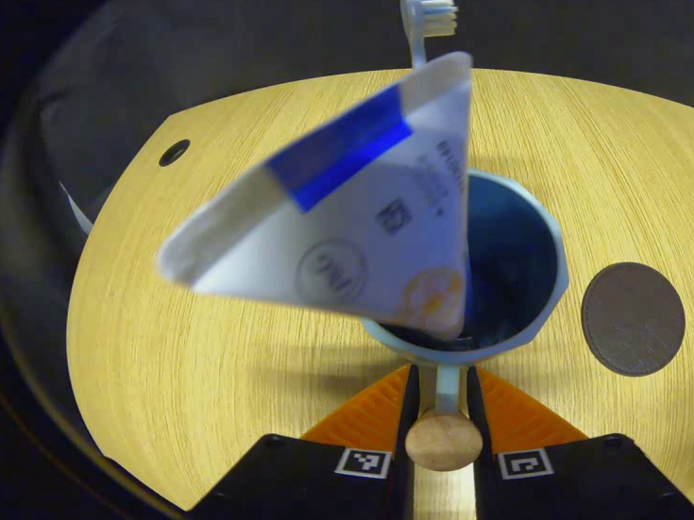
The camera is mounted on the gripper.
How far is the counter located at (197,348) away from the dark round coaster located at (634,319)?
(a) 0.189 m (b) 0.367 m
b
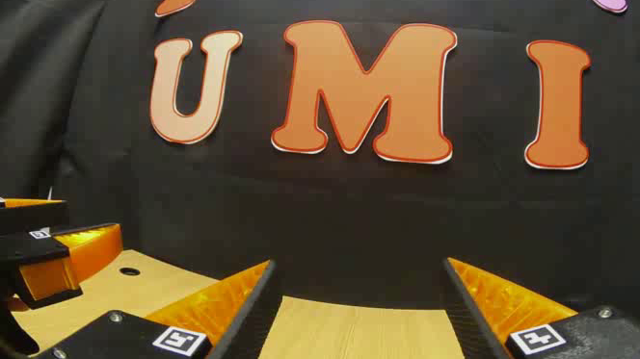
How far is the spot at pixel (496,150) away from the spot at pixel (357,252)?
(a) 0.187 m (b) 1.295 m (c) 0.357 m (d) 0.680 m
c
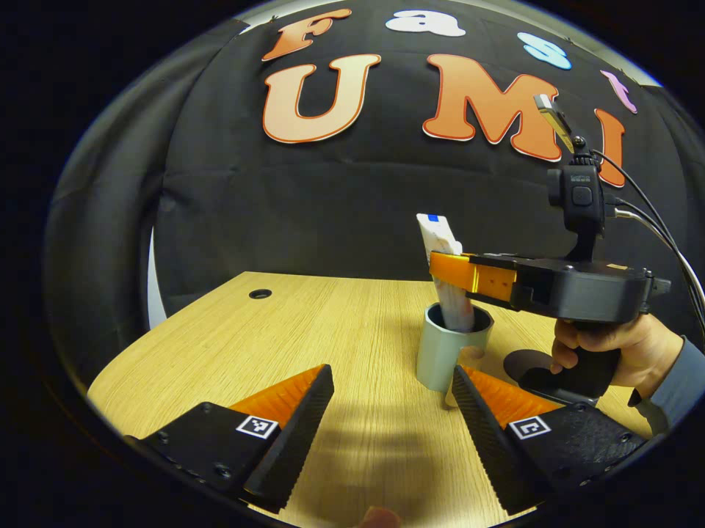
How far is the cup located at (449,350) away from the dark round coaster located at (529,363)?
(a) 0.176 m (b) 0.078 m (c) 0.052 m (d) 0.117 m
a
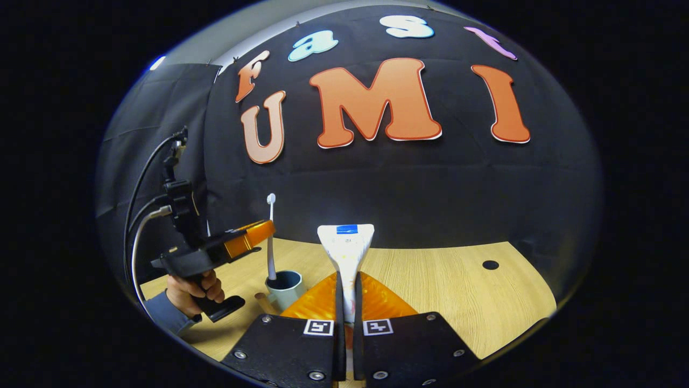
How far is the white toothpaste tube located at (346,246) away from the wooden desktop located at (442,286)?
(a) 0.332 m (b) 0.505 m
a
